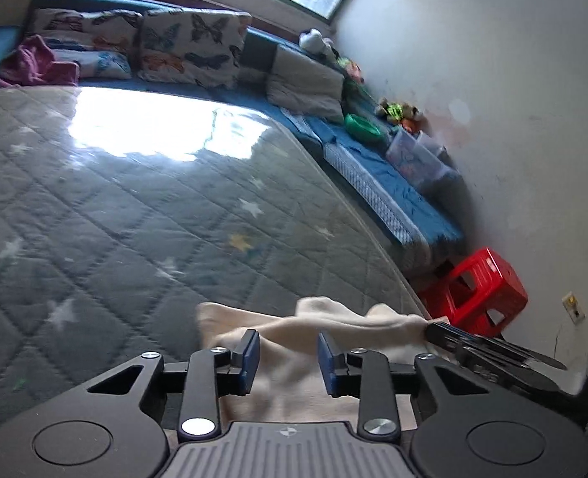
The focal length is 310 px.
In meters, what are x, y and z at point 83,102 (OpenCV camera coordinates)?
(-0.280, -0.190, 0.320)

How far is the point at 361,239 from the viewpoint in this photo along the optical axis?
1.282 ft

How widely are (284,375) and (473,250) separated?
187.8 cm

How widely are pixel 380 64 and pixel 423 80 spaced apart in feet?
1.400

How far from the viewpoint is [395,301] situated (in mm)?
330

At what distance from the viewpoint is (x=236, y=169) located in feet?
1.201

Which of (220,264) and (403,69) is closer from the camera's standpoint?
(220,264)

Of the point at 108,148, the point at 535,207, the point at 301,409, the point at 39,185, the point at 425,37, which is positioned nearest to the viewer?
the point at 301,409

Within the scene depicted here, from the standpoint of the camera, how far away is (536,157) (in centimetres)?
134.3

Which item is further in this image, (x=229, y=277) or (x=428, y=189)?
(x=428, y=189)

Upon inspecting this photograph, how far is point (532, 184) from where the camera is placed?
1379 millimetres

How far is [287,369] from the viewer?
7.28 inches

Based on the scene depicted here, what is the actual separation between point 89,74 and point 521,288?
2.145 m

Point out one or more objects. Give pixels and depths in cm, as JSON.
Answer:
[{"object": "quilted table", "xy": [120, 202], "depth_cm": 24.0}]

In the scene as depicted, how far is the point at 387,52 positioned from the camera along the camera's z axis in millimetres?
2060

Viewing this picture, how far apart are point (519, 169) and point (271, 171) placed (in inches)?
67.98

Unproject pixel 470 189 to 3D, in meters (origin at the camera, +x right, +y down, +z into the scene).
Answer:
(1.090, -0.323, 1.697)

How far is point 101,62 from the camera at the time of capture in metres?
1.022
